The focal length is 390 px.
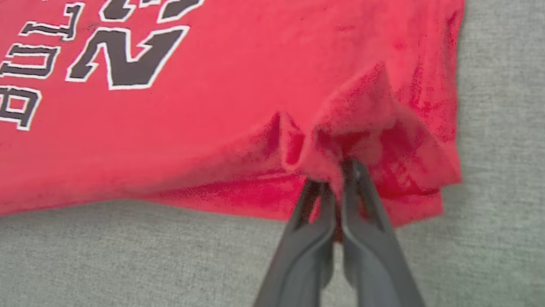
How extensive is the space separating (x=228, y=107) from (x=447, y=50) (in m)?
0.102

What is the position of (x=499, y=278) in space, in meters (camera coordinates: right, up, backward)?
(0.078, -0.043, -0.123)

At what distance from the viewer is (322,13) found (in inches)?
7.31

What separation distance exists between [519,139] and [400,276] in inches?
3.95

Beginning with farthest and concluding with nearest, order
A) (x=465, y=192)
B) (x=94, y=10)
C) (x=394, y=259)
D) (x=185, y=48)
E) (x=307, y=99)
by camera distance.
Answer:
1. (x=94, y=10)
2. (x=185, y=48)
3. (x=307, y=99)
4. (x=465, y=192)
5. (x=394, y=259)

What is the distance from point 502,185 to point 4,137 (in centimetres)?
27.2

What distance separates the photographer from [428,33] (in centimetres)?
15.7

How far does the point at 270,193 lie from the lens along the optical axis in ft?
0.522

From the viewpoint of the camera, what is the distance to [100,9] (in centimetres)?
26.8

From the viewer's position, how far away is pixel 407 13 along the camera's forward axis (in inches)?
6.49

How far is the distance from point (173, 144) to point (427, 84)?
12.0 cm

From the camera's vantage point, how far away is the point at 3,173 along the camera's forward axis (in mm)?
236

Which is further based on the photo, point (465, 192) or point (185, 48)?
point (185, 48)

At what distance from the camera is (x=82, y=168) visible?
20.5 cm

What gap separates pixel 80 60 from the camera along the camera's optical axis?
0.252 meters

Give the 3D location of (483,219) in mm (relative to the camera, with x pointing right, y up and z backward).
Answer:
(76, -24, -130)

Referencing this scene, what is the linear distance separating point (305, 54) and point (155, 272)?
12.1 centimetres

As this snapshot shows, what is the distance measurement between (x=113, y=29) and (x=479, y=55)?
0.211 m

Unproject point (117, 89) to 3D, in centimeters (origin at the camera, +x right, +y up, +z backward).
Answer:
(-8.3, 3.5, -22.6)

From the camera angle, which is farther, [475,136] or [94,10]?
[94,10]

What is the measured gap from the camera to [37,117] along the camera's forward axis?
0.247 metres

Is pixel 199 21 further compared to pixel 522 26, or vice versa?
pixel 199 21

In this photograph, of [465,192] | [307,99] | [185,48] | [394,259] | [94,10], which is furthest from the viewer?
[94,10]
